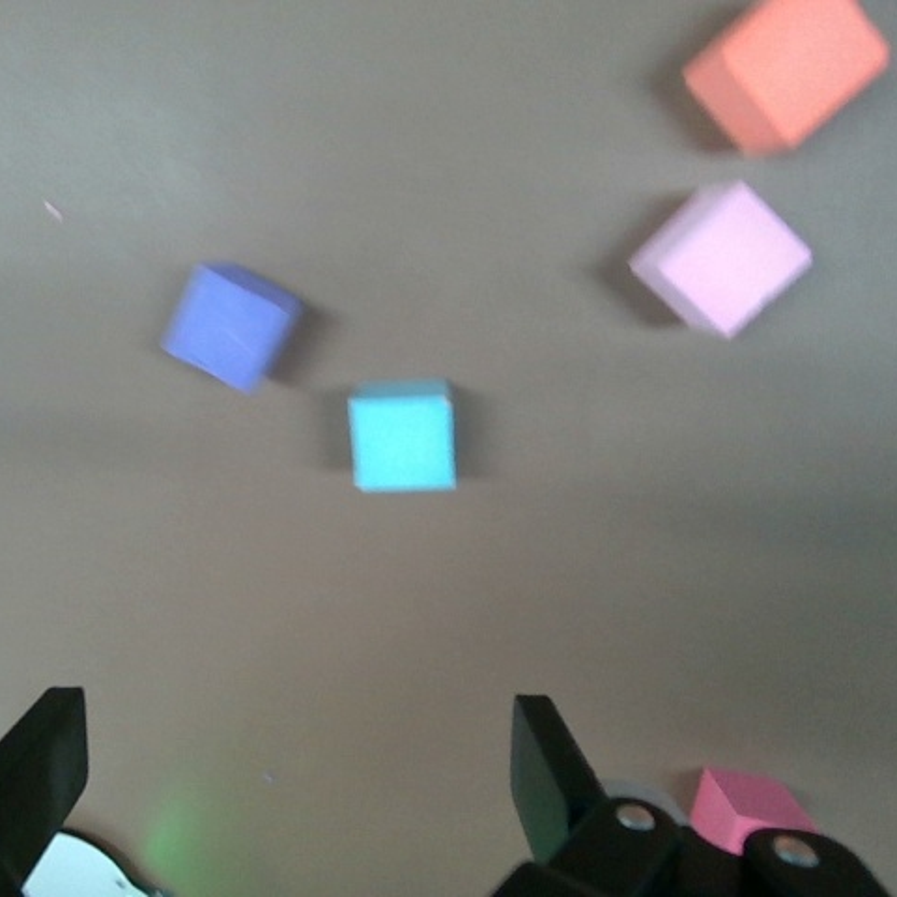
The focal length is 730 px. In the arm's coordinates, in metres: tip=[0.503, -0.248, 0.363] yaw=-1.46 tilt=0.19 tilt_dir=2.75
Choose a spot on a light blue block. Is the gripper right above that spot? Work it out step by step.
Light blue block: pixel (400, 419)
Going straight down, the gripper lands at: (373, 432)
Error right in the image: about 0.017 m
Error up in the image: about 0.008 m
Image right, in the arm's axes = (cos(yaw), sin(yaw)) = (cos(-1.46), sin(-1.46)) = (0.111, -0.994)
Image up, in the arm's axes = (-sin(yaw), cos(yaw)) = (0.994, 0.111)
Move = error right * image right + error up * image up = 0.017 * (0.111, -0.994) + 0.008 * (0.994, 0.111) = (0.010, -0.016) m
New position = tip + move = (0.503, -0.248) + (0.010, -0.016) = (0.513, -0.264) m
Distance to move = sqrt(0.010^2 + (-0.016)^2) = 0.019 m
Lined up (within 0.02 m)? 0.019 < 0.02, so yes
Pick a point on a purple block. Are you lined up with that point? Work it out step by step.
Purple block: pixel (234, 318)
Going straight down, the gripper lands at: (373, 432)
Error right in the image: about -0.085 m
Error up in the image: about 0.073 m
Image right, in the arm's axes = (cos(yaw), sin(yaw)) = (cos(-1.46), sin(-1.46)) = (0.111, -0.994)
Image up, in the arm's axes = (-sin(yaw), cos(yaw)) = (0.994, 0.111)
Move = error right * image right + error up * image up = -0.085 * (0.111, -0.994) + 0.073 * (0.994, 0.111) = (0.063, 0.093) m
New position = tip + move = (0.503, -0.248) + (0.063, 0.093) = (0.566, -0.155) m
Distance to move = sqrt(0.063^2 + 0.093^2) = 0.112 m
Lined up (within 0.02 m)? 0.112 >= 0.02, so no
